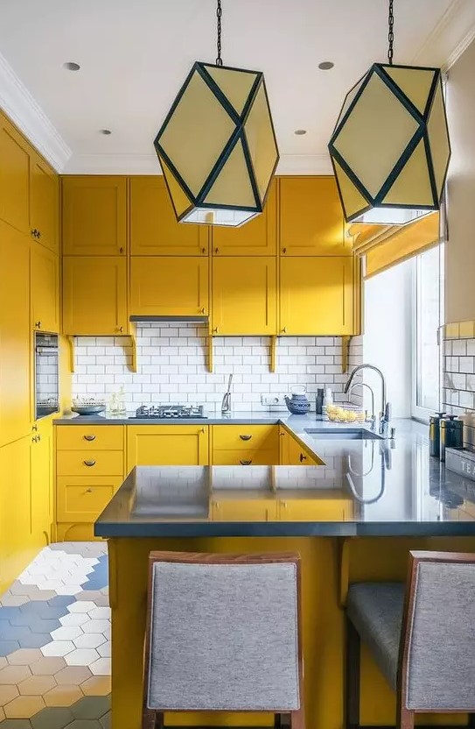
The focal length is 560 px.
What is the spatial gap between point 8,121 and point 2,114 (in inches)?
3.6

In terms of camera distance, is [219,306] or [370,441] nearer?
[370,441]

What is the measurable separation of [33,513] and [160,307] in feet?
5.48

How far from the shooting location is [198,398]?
14.9 feet

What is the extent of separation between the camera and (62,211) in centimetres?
419

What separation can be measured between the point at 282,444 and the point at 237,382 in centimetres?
82

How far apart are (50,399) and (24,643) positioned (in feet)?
5.58

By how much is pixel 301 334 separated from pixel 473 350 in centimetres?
197

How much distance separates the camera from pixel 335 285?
4266 mm

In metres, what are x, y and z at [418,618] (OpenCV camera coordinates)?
(0.42, 0.58, 1.29)

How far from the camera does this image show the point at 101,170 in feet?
13.8

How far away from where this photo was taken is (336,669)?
1750mm

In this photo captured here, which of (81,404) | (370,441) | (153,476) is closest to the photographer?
(153,476)

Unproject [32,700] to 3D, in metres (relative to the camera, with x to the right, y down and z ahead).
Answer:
(-0.81, 1.33, 2.23)

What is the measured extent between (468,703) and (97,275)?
3.59m

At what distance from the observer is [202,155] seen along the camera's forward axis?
1446 mm

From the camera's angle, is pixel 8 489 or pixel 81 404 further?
pixel 81 404

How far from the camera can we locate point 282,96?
10.6ft

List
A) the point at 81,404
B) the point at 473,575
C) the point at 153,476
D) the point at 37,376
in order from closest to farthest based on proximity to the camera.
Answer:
the point at 473,575 < the point at 153,476 < the point at 37,376 < the point at 81,404

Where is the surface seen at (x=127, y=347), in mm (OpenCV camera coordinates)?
(-887, -137, 4539)

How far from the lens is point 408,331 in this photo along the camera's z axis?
3.98 m

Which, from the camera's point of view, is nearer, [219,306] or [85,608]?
[85,608]

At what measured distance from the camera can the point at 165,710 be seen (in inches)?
52.6
